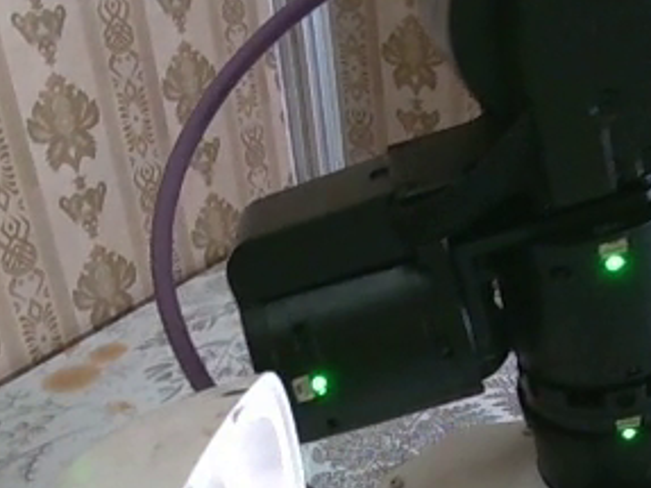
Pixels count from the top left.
From this vantage point, how far off is pixel 314,241 in meters? A rough figure will do. About 0.23 meters.
Tell me the distance from the viewpoint to pixel 175,123. Use meters. A rough figure will do. About 0.80 meters.
Which of these two is further from the camera: pixel 384,325, pixel 645,139? Pixel 384,325.
So how far away from us is pixel 482,26 in this picture in meters? A rough figure will do. About 0.20 meters.
Which of pixel 191,221 and pixel 66,282 is the camera farther from? Pixel 191,221.
